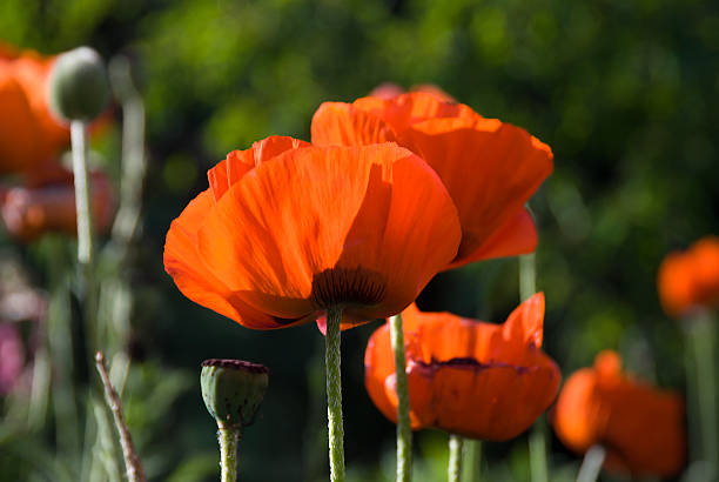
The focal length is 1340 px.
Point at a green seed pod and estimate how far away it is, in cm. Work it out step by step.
Position in the image: (78, 85)
Edge pixels: (74, 119), (84, 47)
Apparent span = √((84 − 74)² + (119 − 47)²) = 73 px
True span ≈ 3.4 cm
Depth = focal length × true span ÷ apparent span = 1340 × 3.4 ÷ 73 = 62.4 cm
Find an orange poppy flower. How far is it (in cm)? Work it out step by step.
Position in the image: (313, 233)
Edge pixels: (165, 252), (456, 216)
Apparent span = √((456 − 165)² + (252 − 216)²) = 293 px
True span ≈ 9.4 cm
Depth = focal length × true span ÷ apparent span = 1340 × 9.4 ÷ 293 = 43.0 cm
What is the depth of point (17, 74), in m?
0.87
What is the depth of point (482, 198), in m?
0.48
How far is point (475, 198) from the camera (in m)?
0.48
